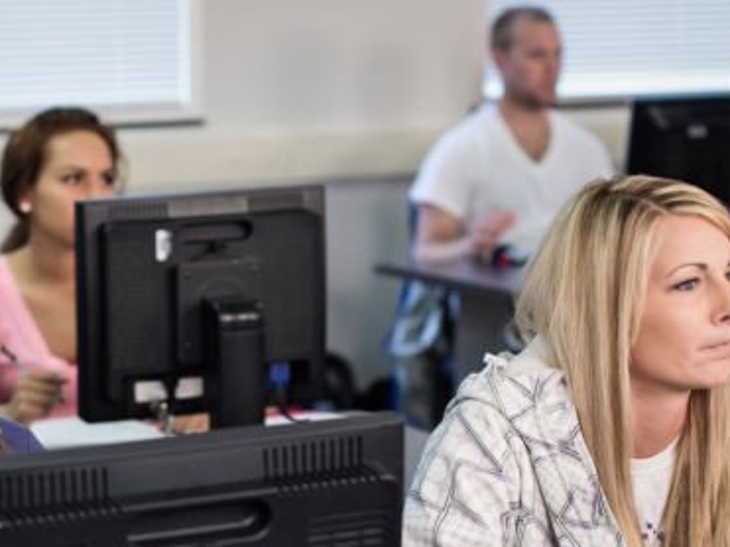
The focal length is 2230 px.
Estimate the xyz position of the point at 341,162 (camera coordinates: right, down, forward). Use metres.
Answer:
(-0.07, -0.33, 6.78)

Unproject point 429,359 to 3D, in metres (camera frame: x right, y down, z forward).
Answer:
(0.17, 0.23, 6.02)

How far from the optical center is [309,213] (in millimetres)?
3446

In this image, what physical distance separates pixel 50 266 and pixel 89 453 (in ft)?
8.99

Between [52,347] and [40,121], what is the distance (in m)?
0.44

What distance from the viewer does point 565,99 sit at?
7.18 metres

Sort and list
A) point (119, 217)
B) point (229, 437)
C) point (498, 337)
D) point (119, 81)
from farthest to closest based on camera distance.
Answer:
point (119, 81), point (498, 337), point (119, 217), point (229, 437)

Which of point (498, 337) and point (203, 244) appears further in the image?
point (498, 337)

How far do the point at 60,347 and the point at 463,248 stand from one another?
2.07 meters

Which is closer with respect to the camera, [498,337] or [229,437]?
[229,437]

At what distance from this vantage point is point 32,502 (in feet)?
4.91

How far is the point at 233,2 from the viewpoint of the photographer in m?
6.63

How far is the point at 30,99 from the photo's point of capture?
6.48 m

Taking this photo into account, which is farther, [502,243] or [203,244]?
[502,243]

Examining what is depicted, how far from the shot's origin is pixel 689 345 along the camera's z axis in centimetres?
240

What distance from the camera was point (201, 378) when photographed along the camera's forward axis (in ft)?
11.0

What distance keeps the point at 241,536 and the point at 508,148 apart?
15.8 feet

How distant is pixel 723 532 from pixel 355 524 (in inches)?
36.5

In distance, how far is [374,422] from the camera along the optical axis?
5.42 ft

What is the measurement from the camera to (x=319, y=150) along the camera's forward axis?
6.74 meters

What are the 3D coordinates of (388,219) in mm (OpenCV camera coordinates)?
(72, -166, 6954)

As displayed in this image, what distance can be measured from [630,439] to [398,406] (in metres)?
3.88

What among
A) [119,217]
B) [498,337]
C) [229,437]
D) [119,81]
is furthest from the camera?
[119,81]
